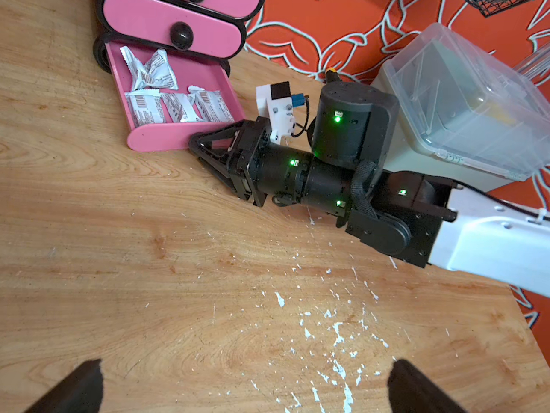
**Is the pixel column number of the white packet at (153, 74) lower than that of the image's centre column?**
yes

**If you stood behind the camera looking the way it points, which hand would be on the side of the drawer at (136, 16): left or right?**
left

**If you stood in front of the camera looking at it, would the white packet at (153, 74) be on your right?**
yes

